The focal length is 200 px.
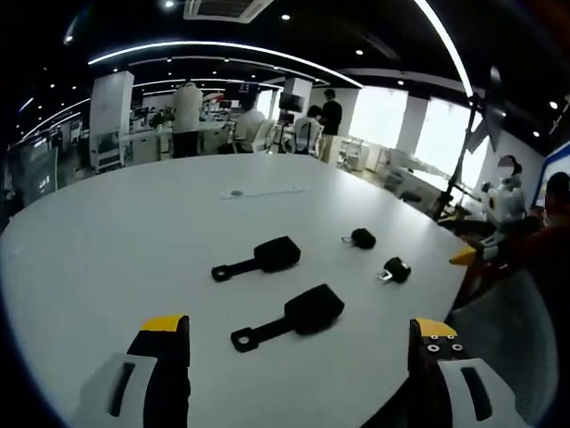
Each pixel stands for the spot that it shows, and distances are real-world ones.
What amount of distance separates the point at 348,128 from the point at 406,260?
5.327 metres

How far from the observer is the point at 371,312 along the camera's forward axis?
0.256 m

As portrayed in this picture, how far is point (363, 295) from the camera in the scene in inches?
11.33

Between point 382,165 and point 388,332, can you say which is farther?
point 382,165

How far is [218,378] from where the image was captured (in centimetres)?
14.9

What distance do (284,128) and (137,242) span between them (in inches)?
151.13

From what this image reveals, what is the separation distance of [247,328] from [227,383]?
3.14 inches

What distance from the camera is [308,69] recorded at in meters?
4.519

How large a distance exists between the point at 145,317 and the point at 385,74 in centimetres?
555.6

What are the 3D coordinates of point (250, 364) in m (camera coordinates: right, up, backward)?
(-0.043, -0.168, -0.172)

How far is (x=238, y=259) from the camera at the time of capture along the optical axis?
12.94 inches

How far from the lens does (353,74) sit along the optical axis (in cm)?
439.8

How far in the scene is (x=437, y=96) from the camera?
2.857 metres

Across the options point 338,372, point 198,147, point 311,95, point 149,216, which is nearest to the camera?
point 338,372

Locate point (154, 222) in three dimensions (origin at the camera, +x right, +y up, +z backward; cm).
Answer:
(-30.1, -1.5, -38.1)

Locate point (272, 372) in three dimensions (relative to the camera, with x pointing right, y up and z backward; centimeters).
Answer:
(-1.8, -17.6, -16.6)

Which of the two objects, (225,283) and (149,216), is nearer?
(225,283)

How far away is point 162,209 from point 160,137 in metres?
3.124

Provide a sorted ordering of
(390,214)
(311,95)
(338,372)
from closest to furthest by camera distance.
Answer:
(338,372) < (390,214) < (311,95)

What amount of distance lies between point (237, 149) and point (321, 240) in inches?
98.08

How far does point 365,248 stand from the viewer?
0.413 m

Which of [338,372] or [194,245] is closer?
[338,372]

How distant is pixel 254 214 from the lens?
0.477 meters
